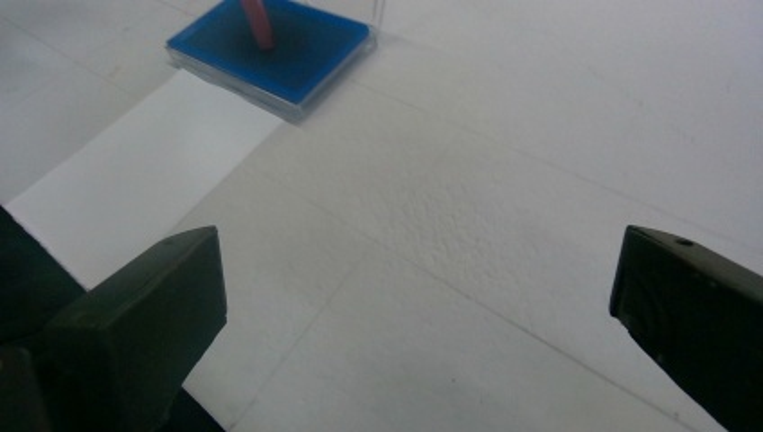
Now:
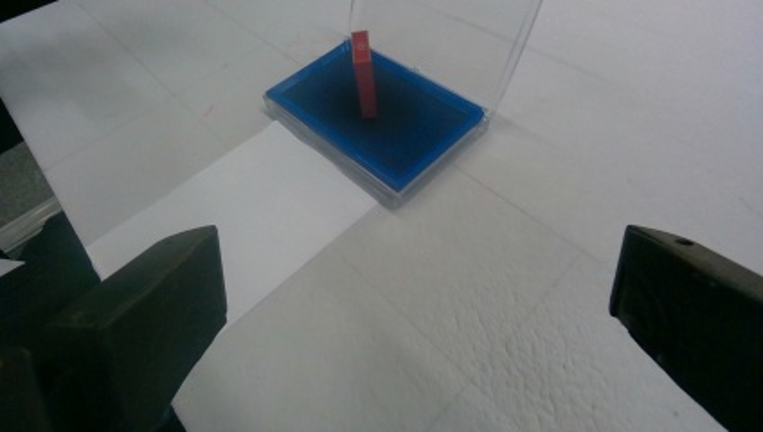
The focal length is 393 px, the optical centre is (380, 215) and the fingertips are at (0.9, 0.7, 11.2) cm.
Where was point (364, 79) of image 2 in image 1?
[258, 17]
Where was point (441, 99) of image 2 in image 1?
[331, 25]
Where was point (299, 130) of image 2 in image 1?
[203, 72]
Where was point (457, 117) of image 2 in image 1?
[347, 37]
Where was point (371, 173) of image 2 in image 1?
[272, 94]
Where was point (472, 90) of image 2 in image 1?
[357, 13]
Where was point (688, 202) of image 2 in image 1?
[549, 77]
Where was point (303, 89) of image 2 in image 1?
[202, 35]
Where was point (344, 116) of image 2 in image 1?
[243, 50]
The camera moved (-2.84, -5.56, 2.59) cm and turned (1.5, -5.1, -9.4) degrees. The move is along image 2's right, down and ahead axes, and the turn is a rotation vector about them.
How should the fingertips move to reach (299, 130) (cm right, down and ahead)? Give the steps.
Match in image 1: (203, 72)
Lens distortion: small
Corrected for the turn = (203, 72) rotated by (-1.5, 5.1, 9.4) degrees = (268, 65)
Parallax in y = 65 - 130 = -65 px
Pixels from centre = 65 - 215 = -150 px
Depth = (focal length * move down - pixels from centre * move ahead) / parallax = (393 * (-5.56) - (-150) * 2.59) / (-65) = (-2185.08 - (-388.5)) / (-65) = -1796.58 / (-65) = 27.6 cm
Right of the camera = (x - centre x) * depth / focal length = (299 - 380) * 27.6 / 393 = -5.7 cm
Down from the camera = (y - centre y) * depth / focal length = (130 - 215) * 27.6 / 393 = -6.0 cm
Offset = (right, down, depth) - fingertips = (-5.7, -6.0, 27.6) - (0.9, 0.7, 11.2) = (-6.6, -6.7, 16.4) cm
Between the fingers? no
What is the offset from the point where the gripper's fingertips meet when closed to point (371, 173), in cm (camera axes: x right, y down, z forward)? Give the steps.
Match in image 1: (272, 94)
Lens distortion: small
Corrected for the turn = (272, 94) rotated by (-1.5, 5.1, 9.4) degrees = (329, 94)
Parallax in y = 94 - 173 = -79 px
Pixels from centre = 94 - 215 = -121 px
Depth = (focal length * move down - pixels from centre * move ahead) / parallax = (393 * (-5.56) - (-121) * 2.59) / (-79) = (-2185.08 - (-313.39)) / (-79) = -1871.69 / (-79) = 23.7 cm
Right of the camera = (x - centre x) * depth / focal length = (371 - 380) * 23.7 / 393 = -0.5 cm
Down from the camera = (y - centre y) * depth / focal length = (173 - 215) * 23.7 / 393 = -2.5 cm
Offset = (right, down, depth) - fingertips = (-0.5, -2.5, 23.7) - (0.9, 0.7, 11.2) = (-1.4, -3.2, 12.5) cm
Between the fingers? no
